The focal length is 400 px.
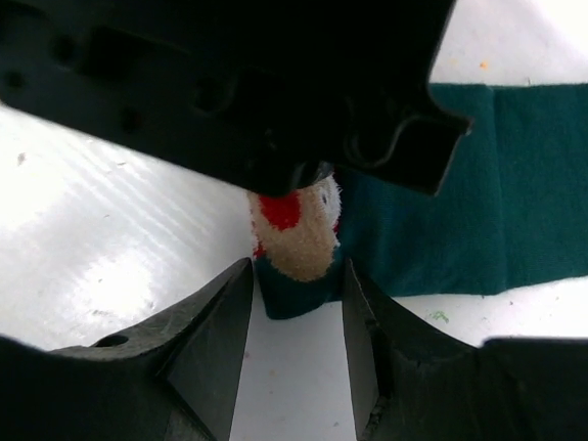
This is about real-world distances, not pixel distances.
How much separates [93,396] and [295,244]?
0.277 ft

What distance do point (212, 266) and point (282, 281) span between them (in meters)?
0.030

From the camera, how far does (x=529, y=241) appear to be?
0.538ft

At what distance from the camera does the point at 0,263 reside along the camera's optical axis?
145 mm

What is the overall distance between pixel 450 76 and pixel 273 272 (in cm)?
11.0

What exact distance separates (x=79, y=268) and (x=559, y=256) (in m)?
0.192

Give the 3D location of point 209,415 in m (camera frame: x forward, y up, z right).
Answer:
(0.087, -0.042, -0.018)

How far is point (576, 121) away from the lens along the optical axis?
6.62 inches

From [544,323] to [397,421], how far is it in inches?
5.60

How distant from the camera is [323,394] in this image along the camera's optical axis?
0.156 meters

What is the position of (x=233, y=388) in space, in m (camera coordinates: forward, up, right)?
(0.112, -0.047, -0.017)

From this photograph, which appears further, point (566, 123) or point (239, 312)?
point (566, 123)

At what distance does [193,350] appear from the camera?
0.076 meters

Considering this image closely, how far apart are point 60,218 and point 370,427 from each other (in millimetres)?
131

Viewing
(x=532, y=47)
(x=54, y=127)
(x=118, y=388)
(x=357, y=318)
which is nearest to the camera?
(x=118, y=388)

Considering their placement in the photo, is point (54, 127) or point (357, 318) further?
point (54, 127)

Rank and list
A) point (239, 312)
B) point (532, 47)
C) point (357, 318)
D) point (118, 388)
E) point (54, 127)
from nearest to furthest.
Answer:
point (118, 388) → point (357, 318) → point (239, 312) → point (54, 127) → point (532, 47)

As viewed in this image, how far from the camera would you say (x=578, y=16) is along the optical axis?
0.570 feet

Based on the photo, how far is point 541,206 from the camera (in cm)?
16.5

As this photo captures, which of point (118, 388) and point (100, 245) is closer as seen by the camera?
point (118, 388)

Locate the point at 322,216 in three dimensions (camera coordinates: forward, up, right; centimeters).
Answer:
(12.8, 0.1, 0.9)

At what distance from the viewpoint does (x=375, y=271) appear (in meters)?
0.152

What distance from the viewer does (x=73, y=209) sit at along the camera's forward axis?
0.148 metres
